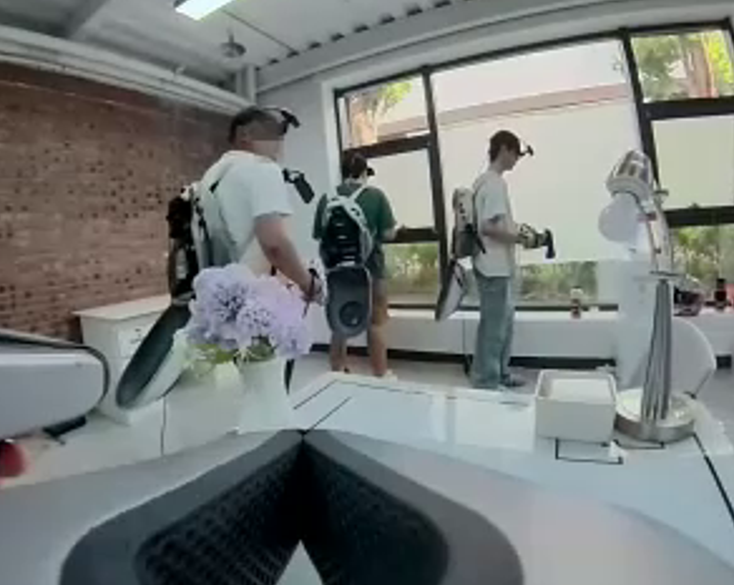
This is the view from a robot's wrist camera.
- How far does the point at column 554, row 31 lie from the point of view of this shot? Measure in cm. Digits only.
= 246.5
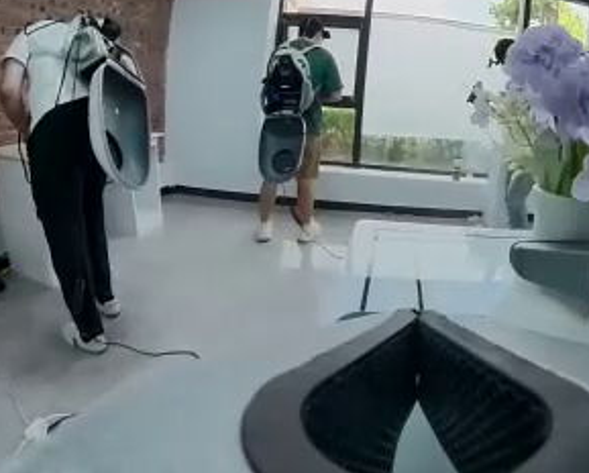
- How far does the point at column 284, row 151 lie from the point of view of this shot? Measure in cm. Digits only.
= 196.0
